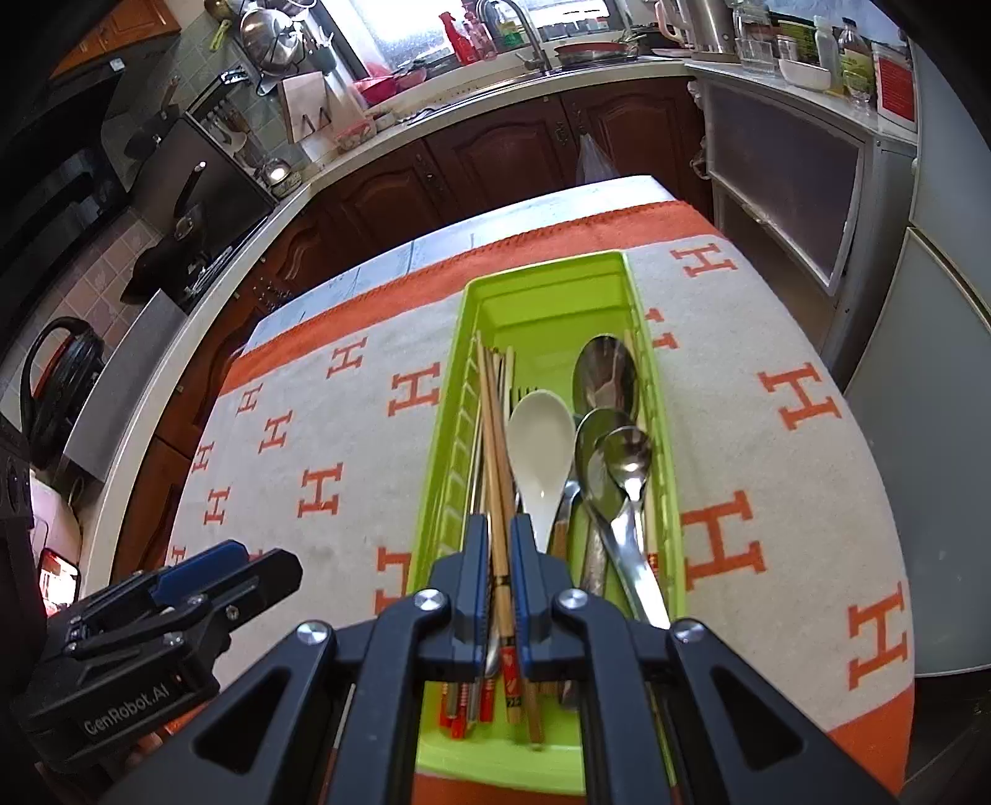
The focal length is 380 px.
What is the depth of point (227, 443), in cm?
38.1
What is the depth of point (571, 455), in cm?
19.4
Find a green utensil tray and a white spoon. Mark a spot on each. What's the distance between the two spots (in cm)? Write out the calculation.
Green utensil tray: pixel (545, 308), depth ≈ 27.6 cm
White spoon: pixel (542, 423), depth ≈ 20.4 cm
Gap in the image plane ≈ 8.9 cm
Depth gap = 27.6 - 20.4 = 7.2 cm
Straight-line distance = √(gap in the image plane² + depth gap²) = √(8.9² + 7.2²) = 11.4 cm
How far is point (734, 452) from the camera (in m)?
0.179
